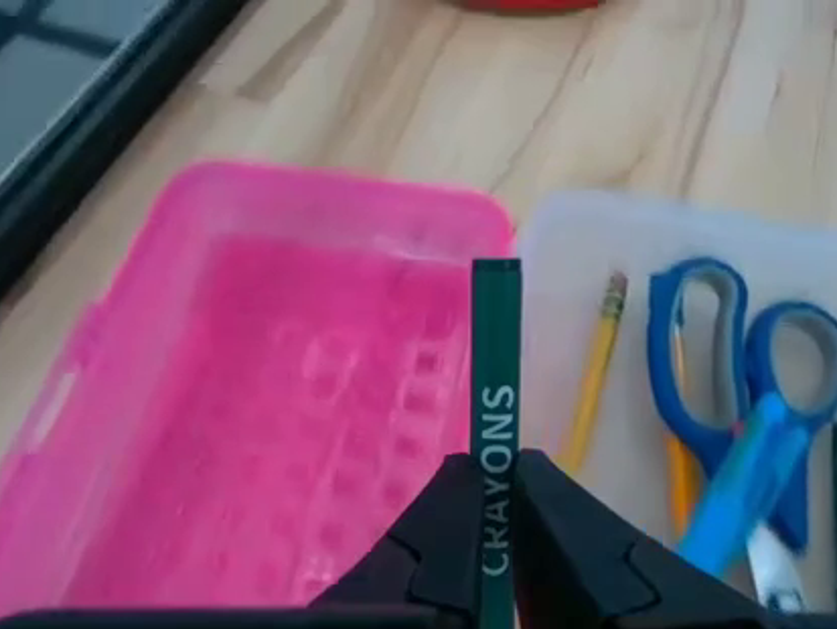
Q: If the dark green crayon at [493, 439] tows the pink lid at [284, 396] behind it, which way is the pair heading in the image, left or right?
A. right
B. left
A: A.
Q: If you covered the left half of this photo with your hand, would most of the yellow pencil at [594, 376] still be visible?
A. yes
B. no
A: A.
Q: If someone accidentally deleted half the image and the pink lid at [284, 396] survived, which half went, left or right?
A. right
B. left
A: A.
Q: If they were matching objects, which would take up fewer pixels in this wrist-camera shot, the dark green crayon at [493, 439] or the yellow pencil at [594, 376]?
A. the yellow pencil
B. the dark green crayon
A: A.
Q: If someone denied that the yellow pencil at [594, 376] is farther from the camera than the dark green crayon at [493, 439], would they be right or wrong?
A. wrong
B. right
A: A.
